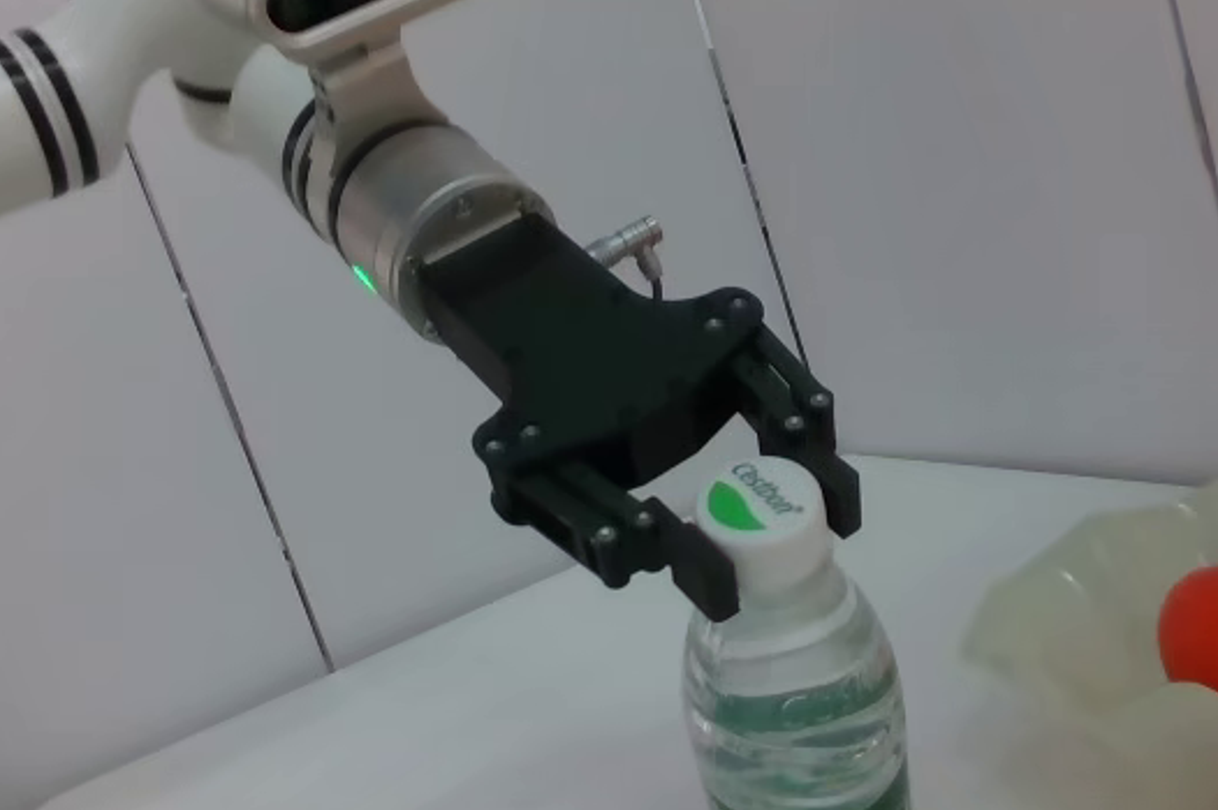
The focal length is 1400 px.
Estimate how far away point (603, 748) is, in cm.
65.4
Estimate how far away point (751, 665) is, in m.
0.381
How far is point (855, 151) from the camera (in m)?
0.919
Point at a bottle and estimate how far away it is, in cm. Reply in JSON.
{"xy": [793, 695], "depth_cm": 38.0}
